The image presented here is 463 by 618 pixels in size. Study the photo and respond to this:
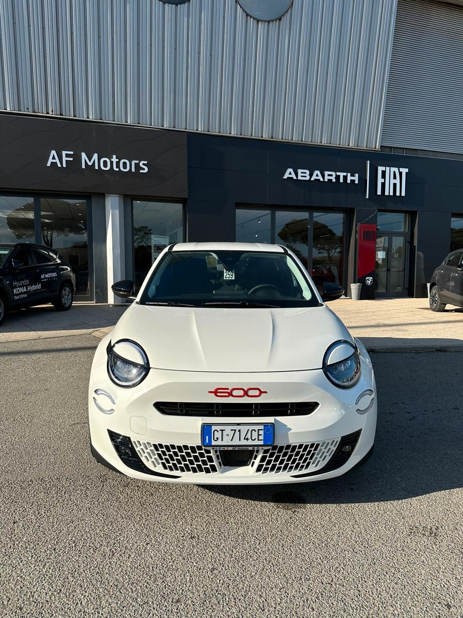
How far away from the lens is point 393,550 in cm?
209

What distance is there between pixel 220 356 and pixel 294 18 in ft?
48.0

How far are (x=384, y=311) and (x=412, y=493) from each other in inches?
381

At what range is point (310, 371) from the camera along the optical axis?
7.66 ft

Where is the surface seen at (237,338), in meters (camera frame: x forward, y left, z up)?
(2.57, -0.03, -0.18)

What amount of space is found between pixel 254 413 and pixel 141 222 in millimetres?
12271

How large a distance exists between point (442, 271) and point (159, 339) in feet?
34.0

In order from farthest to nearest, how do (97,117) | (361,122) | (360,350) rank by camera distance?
(361,122)
(97,117)
(360,350)

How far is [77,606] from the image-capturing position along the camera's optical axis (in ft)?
5.61

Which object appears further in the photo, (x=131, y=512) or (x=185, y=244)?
(x=185, y=244)

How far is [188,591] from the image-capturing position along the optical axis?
1800mm

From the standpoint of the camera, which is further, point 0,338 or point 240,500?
point 0,338

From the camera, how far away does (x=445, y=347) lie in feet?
22.3

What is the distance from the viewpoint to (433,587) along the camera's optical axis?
6.05 feet

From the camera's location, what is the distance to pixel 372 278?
15391 millimetres

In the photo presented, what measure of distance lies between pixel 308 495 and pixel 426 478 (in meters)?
0.85

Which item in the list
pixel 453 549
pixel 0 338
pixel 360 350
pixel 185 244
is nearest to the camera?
pixel 453 549

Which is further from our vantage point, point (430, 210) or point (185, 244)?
point (430, 210)

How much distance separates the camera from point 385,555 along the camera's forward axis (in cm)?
205

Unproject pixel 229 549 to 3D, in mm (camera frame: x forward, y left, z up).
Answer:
(2070, 8, -1197)

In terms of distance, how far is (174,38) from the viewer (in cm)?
1252

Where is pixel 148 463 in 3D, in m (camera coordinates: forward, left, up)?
(2.27, 0.45, -0.84)

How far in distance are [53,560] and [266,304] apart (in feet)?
6.99
